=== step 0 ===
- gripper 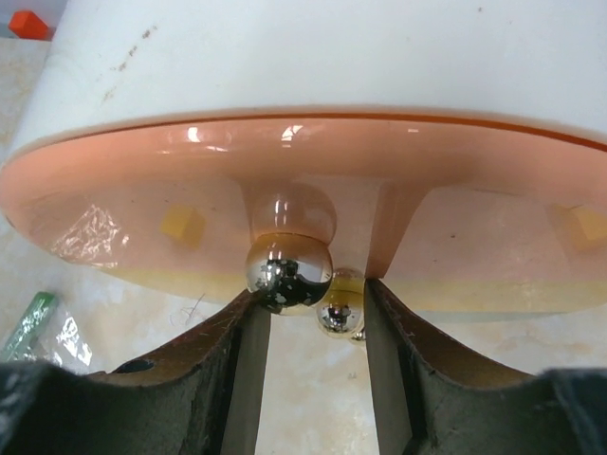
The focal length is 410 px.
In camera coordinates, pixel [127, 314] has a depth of 358 mm.
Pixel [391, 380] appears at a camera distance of 92 mm.
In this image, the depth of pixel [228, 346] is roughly 88 mm.
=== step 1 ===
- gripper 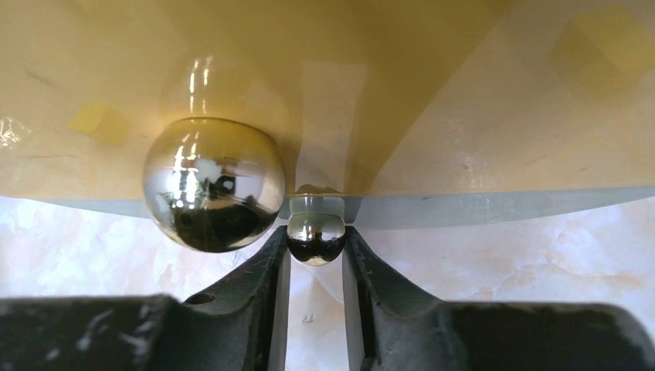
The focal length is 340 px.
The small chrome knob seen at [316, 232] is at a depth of 135 mm.
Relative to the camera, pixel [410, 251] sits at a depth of 177 mm.
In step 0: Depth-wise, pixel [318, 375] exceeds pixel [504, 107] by 221 mm.
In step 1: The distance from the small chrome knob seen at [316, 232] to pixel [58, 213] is 204 mm.
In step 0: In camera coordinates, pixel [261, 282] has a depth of 126 mm.
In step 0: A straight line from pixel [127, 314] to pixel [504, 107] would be 351 mm long.
